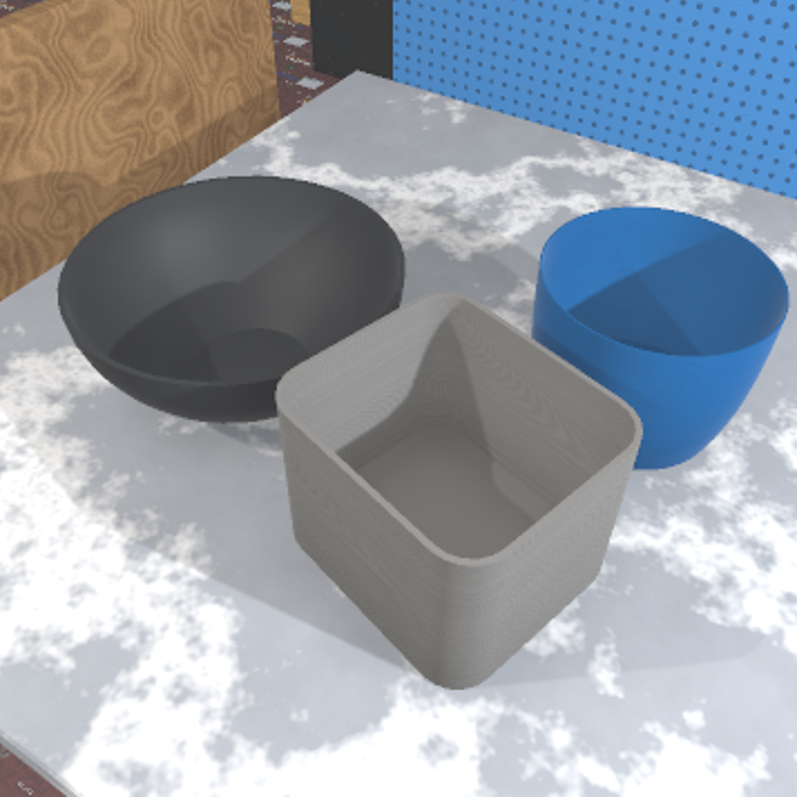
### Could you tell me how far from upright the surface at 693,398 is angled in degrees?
2

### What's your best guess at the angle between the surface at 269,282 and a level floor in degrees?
42

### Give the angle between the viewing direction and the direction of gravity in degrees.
44

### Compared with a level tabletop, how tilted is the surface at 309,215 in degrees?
71

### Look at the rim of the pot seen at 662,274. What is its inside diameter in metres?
0.15

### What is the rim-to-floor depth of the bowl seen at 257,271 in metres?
0.09

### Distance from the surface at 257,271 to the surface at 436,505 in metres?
0.25

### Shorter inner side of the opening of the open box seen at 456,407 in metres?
0.13

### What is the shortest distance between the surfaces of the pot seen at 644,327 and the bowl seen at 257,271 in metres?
0.09

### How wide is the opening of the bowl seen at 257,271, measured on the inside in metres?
0.22

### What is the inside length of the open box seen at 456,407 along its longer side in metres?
0.15

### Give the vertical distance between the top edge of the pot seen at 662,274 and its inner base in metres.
0.11

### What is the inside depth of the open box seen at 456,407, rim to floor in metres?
0.12

